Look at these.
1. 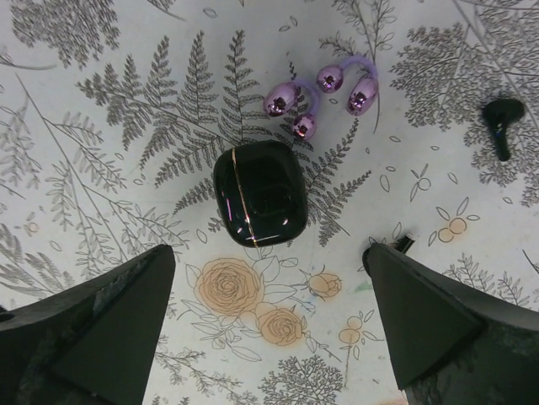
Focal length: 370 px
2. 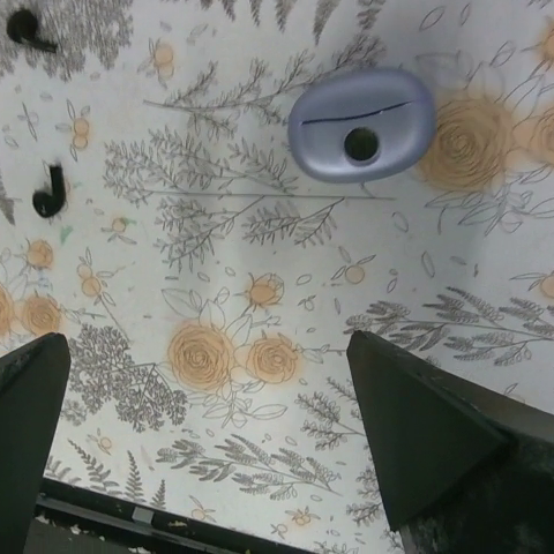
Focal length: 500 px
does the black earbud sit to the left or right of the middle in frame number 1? right
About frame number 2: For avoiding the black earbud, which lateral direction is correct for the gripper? right
